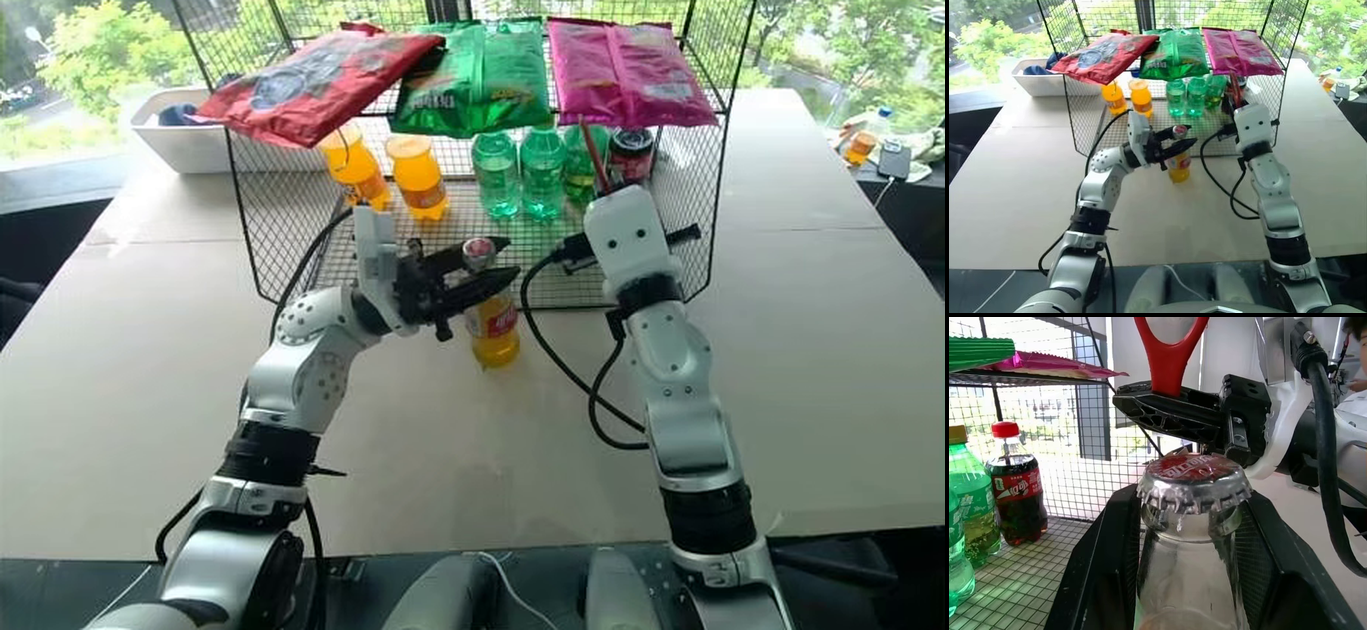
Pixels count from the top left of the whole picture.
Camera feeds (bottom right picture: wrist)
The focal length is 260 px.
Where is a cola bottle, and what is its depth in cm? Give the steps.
Location: (1013, 494)
Edge pixels: (1004, 422), (1026, 539)
Size in pixels = √((1026 - 1004)² + (539 - 422)²) = 119 px
Actual size ≈ 15.2 cm
Distance from the camera = focal length · actual size / size in pixels = 260 · 15.2 / 119 = 33.2 cm
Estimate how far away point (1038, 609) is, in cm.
24.0
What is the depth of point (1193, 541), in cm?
7.5
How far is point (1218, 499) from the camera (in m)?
0.069
